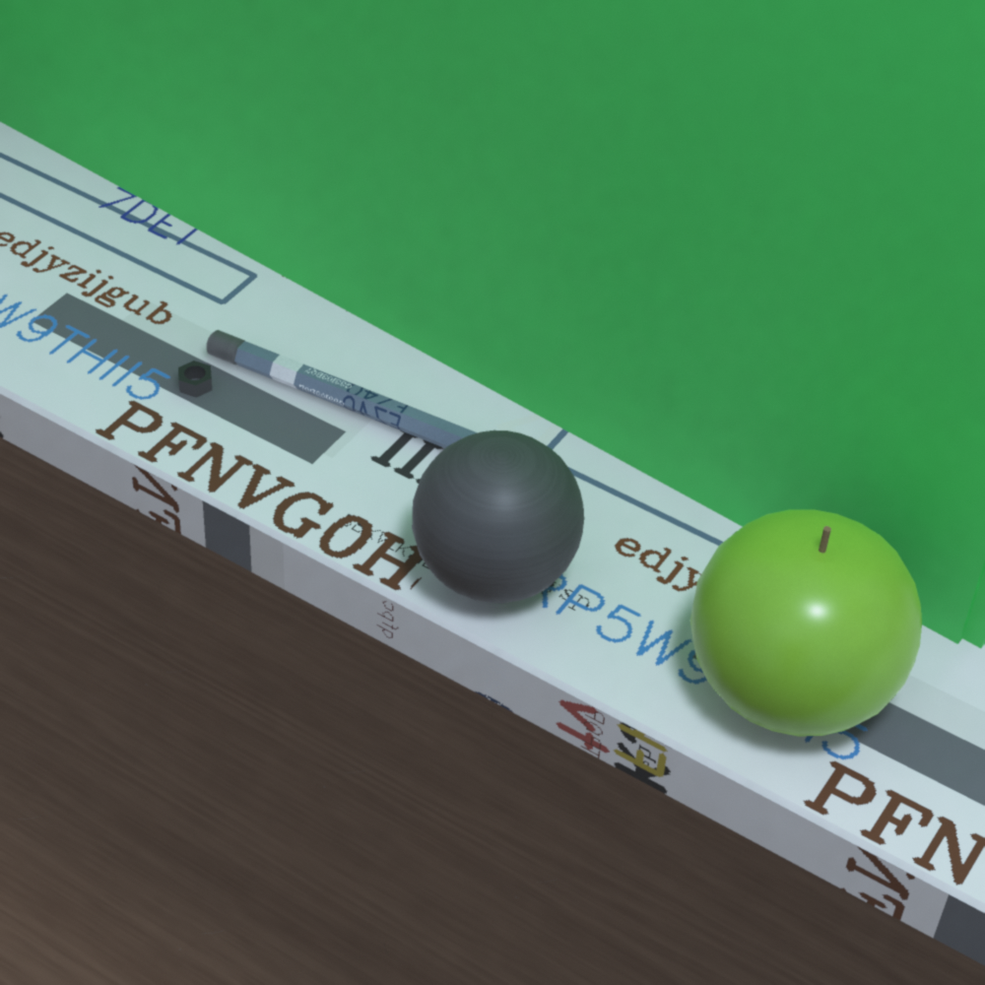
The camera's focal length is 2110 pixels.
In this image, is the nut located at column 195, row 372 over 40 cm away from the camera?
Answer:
yes
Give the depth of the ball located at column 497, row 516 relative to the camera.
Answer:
72.0 cm
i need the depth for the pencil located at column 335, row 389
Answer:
82.5 cm
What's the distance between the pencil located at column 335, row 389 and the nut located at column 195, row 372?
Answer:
5.8 cm
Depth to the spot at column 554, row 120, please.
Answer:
73.6 cm
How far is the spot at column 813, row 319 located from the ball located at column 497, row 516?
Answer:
12.6 cm
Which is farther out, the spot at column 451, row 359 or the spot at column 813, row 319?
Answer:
the spot at column 451, row 359
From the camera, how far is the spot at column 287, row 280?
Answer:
88.4 cm
